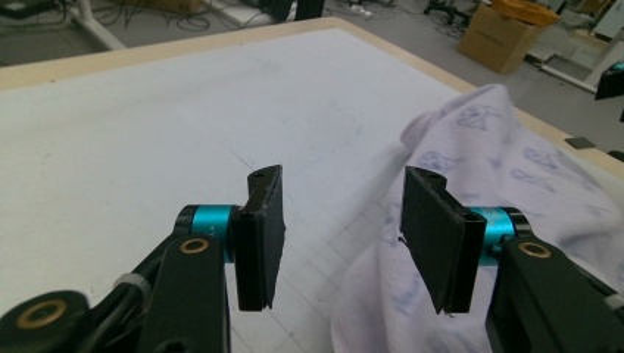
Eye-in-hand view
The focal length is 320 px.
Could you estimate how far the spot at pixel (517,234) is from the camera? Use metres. It's roughly 0.075 metres from the lens.
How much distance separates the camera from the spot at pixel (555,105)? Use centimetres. About 224.1 centimetres from the camera.
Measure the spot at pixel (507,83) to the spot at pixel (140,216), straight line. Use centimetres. 274.0 centimetres or so.
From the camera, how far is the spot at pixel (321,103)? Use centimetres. That's 33.5 centimetres.
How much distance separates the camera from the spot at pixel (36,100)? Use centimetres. Maybe 24.9 centimetres.
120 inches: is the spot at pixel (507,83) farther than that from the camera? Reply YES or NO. NO
